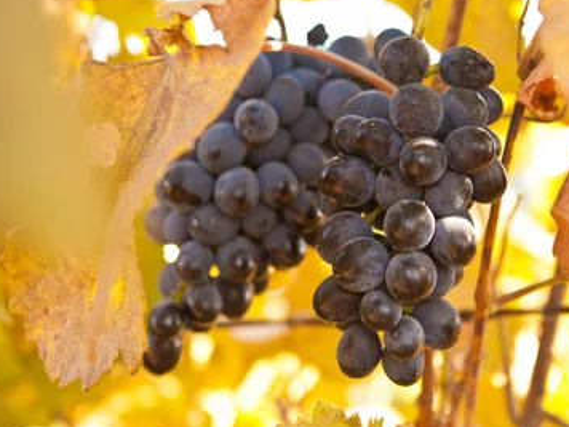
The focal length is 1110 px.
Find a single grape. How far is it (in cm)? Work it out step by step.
Location: (465, 67)
Endpoints: (440, 59), (493, 77)
Apparent size = sqrt((493 - 440)^2 + (77 - 59)^2) = 56 px
True size ≈ 1.9 cm
Distance = focal length * true size / apparent size = 1110 * 1.9 / 56 = 37.7 cm
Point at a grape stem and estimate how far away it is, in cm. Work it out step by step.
Location: (336, 63)
Endpoints: (267, 42), (397, 88)
Apparent size = sqrt((397 - 267)^2 + (88 - 42)^2) = 138 px
True size ≈ 5.0 cm
Distance = focal length * true size / apparent size = 1110 * 5.0 / 138 = 40.2 cm
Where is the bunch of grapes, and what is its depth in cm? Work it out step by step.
Location: (406, 207)
Endpoints: (368, 373), (448, 50)
Apparent size = sqrt((448 - 368)^2 + (373 - 50)^2) = 333 px
True size ≈ 10.8 cm
Distance = focal length * true size / apparent size = 1110 * 10.8 / 333 = 36.0 cm
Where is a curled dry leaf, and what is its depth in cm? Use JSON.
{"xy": [143, 147], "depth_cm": 34.6}
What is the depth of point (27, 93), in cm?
22.0
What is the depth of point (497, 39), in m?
0.491
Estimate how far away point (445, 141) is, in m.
0.365
